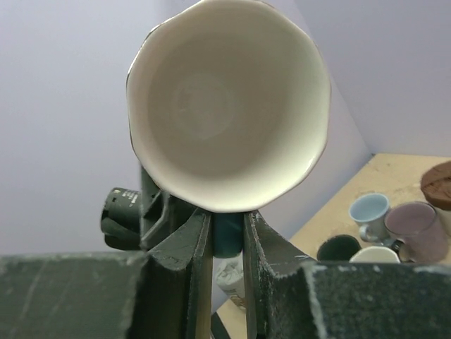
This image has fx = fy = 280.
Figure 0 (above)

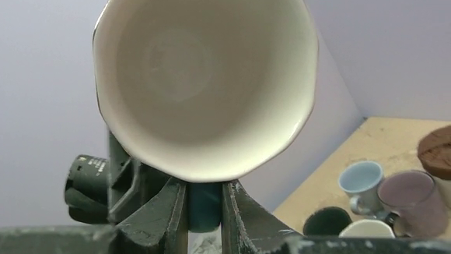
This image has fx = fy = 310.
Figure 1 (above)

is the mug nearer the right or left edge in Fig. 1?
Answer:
Right.
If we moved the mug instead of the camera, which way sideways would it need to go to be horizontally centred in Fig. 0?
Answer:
Left.
